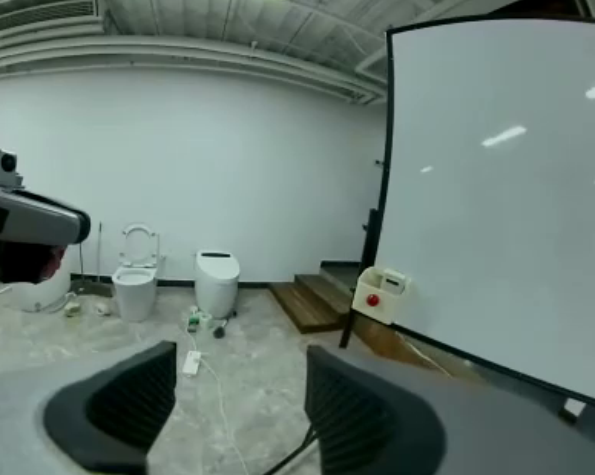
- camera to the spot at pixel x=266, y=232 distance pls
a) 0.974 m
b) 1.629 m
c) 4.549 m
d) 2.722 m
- d)
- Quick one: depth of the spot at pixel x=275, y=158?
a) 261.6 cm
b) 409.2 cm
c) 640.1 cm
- a)
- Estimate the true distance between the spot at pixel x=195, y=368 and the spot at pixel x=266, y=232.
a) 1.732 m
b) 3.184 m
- a)
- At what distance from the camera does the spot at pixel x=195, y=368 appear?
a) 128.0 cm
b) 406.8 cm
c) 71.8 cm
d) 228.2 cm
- a)
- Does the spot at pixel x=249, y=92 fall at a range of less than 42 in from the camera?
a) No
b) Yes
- a)
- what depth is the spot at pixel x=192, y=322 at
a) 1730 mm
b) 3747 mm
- a)
